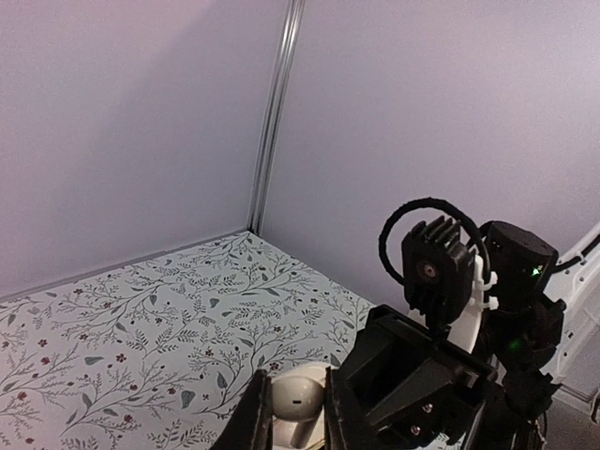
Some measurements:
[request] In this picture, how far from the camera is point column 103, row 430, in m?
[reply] 0.292 m
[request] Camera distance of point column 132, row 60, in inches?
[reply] 19.6 in
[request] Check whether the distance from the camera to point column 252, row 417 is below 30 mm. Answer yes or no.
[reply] no
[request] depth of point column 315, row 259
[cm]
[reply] 84.7 cm
